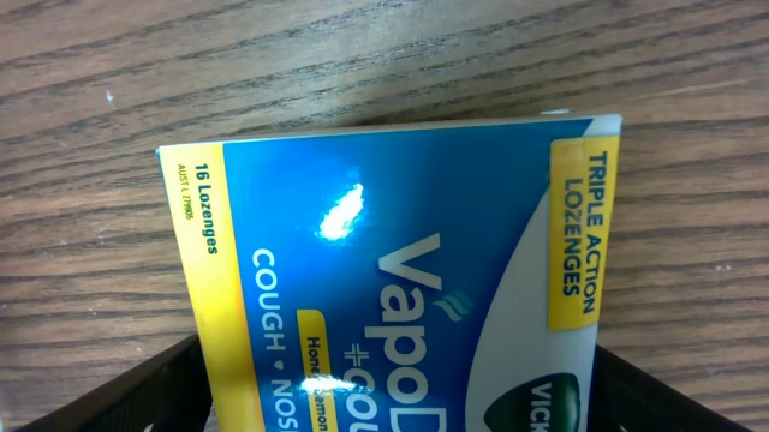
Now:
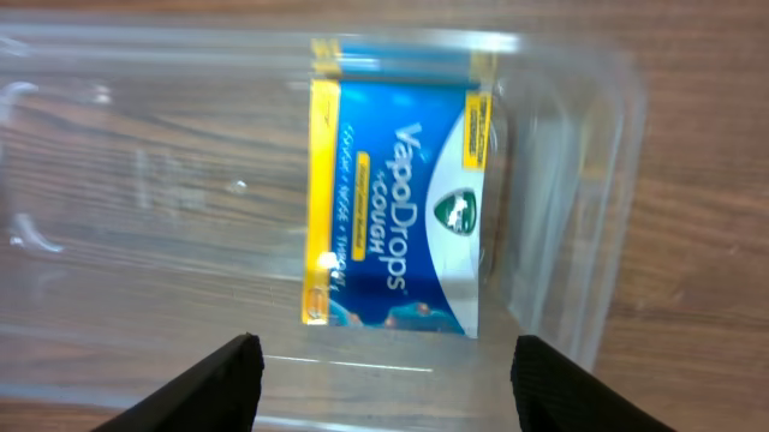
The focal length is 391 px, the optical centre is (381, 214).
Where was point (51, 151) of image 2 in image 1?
out of view
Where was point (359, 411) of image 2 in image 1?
out of view
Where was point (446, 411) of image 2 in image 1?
out of view
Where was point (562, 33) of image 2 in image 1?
out of view
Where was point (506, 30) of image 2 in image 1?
out of view
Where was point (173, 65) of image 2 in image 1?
out of view
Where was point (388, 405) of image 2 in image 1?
out of view
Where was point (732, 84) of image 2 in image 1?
out of view
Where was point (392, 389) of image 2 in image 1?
out of view
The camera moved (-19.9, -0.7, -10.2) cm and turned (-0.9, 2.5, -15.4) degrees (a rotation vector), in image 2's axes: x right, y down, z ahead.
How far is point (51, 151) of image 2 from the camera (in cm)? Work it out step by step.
Same point in image 1: out of view, so can't triangulate
Estimated depth ≈ 22.9 cm
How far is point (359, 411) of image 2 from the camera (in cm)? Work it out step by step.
Same point in image 1: out of view, so can't triangulate
Estimated depth ≈ 25.4 cm
